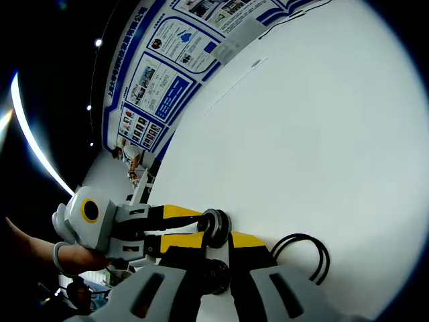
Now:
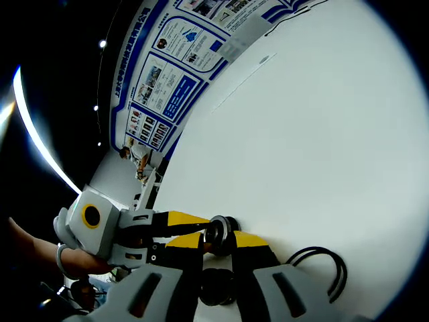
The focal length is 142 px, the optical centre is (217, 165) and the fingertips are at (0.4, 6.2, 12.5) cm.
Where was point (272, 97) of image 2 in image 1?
[263, 99]
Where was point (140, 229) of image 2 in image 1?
[136, 222]
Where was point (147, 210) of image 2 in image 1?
[143, 204]
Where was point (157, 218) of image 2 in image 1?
[152, 212]
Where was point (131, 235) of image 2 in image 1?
[128, 229]
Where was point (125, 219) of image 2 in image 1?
[121, 213]
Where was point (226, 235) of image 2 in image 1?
[217, 226]
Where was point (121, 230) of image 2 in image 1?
[118, 224]
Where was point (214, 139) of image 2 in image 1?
[207, 139]
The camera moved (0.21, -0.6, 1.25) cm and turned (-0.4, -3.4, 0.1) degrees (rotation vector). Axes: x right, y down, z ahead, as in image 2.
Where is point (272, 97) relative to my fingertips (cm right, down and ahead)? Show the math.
In image 1: (263, 99)
Lens distortion: too large to triangulate
Depth ~ 19.3 cm
Right of the camera ~ 8.7 cm
Down from the camera ~ -10.7 cm
From the fingertips = (right, down, depth) - fingertips = (8.7, -10.7, 19.3) - (0.4, 6.2, 12.5) = (8.3, -16.9, 6.8) cm
Between the fingers? no
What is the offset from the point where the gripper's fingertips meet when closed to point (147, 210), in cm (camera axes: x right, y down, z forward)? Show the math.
In image 1: (143, 204)
Lens distortion: too large to triangulate
Depth ~ 15.8 cm
Right of the camera ~ -8.7 cm
Down from the camera ~ 5.6 cm
From the fingertips = (right, down, depth) - fingertips = (-8.7, 5.6, 15.8) - (0.4, 6.2, 12.5) = (-9.1, -0.6, 3.3) cm
Between the fingers? no
